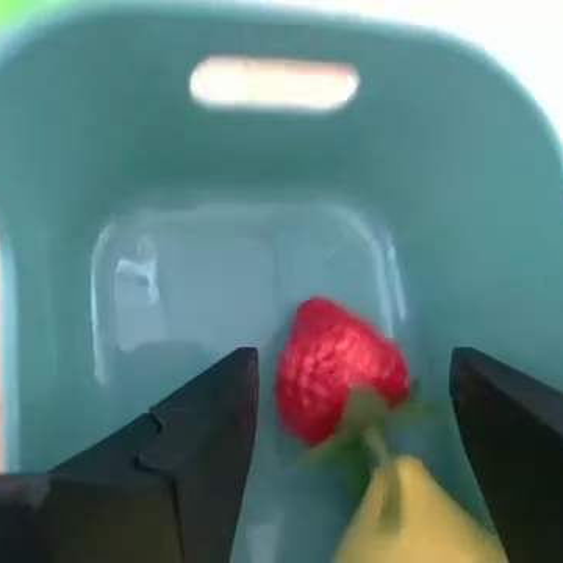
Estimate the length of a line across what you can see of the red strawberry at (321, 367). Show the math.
Real size ≈ 2.7 cm
Opposite edges: (275, 392), (383, 336)
Apparent size = √((383 − 275)² + (392 − 336)²) = 122 px
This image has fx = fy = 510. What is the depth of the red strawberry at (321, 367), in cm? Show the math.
Depth = focal length × real size ÷ apparent size = 510 × 2.7 ÷ 122 = 11.3 cm
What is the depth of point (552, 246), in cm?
9.9
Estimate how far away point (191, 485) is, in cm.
6.4
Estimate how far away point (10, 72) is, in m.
0.071
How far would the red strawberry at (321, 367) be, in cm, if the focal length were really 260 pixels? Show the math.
Depth = focal length × real size ÷ apparent size = 260 × 2.7 ÷ 122 = 5.8 cm
